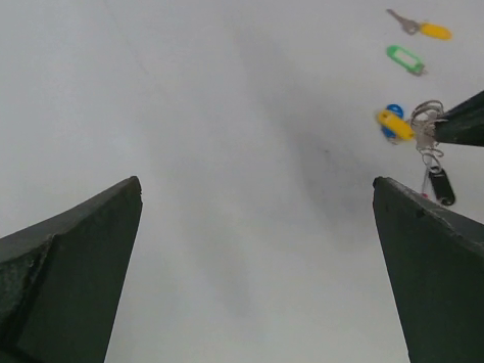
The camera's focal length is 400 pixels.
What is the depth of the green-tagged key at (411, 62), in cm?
52.4
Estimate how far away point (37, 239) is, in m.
0.09
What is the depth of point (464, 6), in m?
0.60
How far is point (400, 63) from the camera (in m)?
0.52
